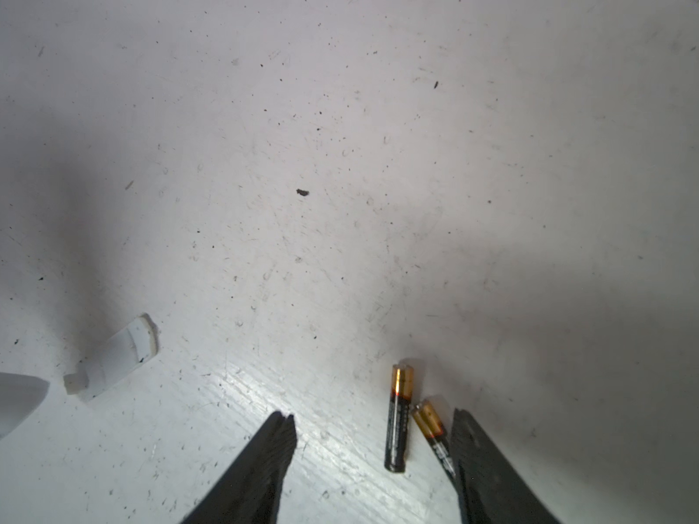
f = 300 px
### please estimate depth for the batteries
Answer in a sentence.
The depth at the batteries is 13.5 centimeters.

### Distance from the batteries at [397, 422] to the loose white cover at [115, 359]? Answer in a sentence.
Taking depth into account, the loose white cover and the batteries are 17.6 centimeters apart.

